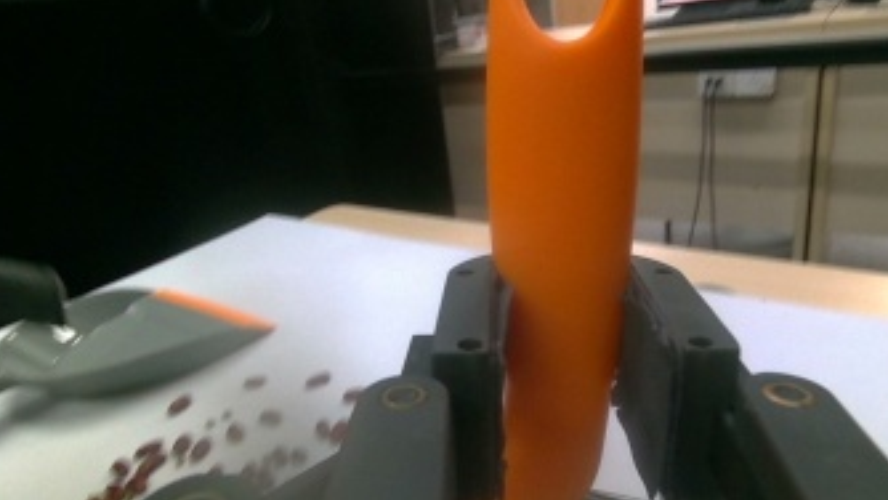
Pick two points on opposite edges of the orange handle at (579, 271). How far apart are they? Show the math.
Actual size ~ 2.0 cm
Edge pixels: (497, 266), (627, 274)
Size in the image = sqrt((627 - 497)**2 + (274 - 266)**2) = 130 px
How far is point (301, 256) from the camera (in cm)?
58.9
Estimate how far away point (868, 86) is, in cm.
121.9
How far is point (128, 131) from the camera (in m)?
1.233
